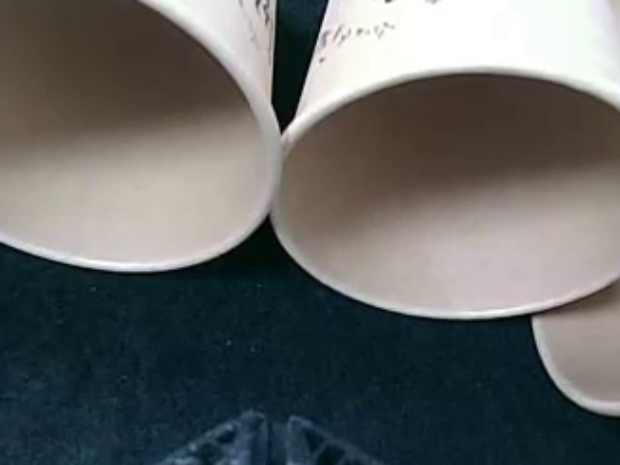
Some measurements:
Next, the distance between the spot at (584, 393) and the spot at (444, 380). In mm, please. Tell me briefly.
28 mm
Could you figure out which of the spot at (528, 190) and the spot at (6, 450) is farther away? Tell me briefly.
the spot at (528, 190)
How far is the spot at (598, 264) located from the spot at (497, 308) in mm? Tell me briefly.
Looks like 22 mm.
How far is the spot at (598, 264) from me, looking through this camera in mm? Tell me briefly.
Approximately 172 mm.
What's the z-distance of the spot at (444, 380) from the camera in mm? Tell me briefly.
It's 176 mm away.
